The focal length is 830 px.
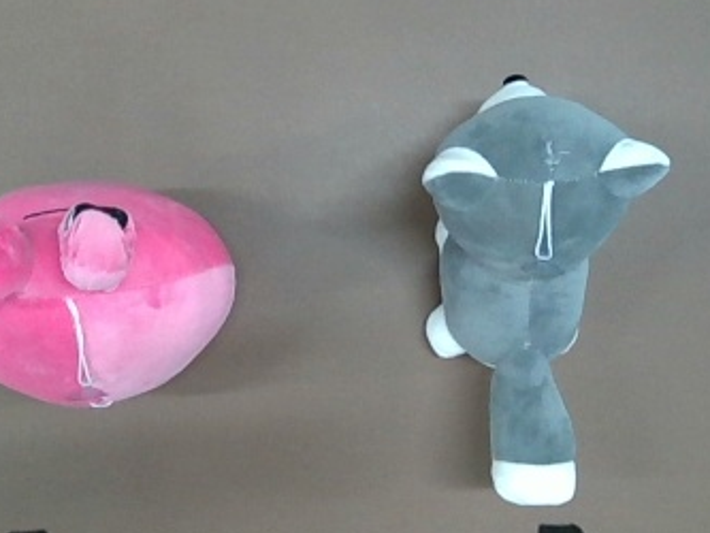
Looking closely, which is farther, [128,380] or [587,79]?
[587,79]

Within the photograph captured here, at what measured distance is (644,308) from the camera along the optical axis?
62.9 centimetres

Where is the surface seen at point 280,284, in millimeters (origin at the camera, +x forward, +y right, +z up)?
(625, -57, -13)

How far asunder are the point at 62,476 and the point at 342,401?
0.724 ft

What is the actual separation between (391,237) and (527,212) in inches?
6.61

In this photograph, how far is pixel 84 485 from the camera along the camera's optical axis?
2.072 feet

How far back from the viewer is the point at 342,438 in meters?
0.632

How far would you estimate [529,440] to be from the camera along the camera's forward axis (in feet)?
1.712

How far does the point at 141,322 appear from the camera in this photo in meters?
0.491

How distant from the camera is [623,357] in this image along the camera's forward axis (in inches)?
24.83

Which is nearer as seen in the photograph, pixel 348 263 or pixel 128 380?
pixel 128 380

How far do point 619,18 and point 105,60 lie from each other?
0.389 metres

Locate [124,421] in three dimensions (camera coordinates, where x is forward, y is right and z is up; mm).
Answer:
(629, -175, -117)

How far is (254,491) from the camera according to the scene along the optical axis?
63.4 centimetres

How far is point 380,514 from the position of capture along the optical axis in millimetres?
636

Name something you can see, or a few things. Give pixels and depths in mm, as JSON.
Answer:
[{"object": "wolf", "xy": [536, 271], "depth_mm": 502}, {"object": "pink toy", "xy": [84, 291], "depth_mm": 445}]

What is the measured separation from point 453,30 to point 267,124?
0.156m
